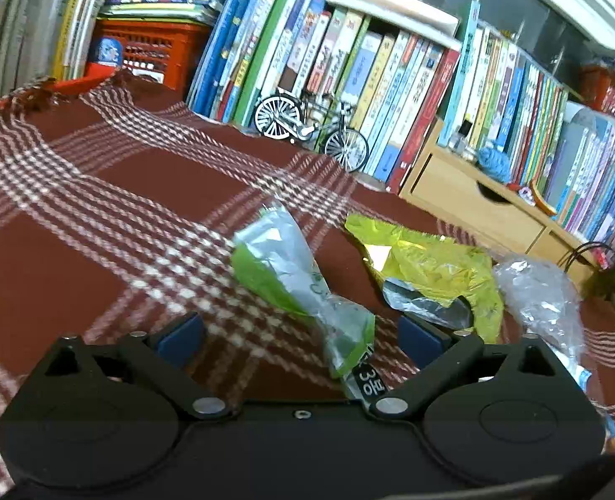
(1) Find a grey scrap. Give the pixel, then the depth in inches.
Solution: (x=425, y=302), 7 inches
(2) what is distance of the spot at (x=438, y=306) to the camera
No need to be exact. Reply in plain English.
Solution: Approximately 7 inches.
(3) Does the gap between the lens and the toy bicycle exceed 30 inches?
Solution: no
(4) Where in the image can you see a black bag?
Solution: I don't see a black bag.
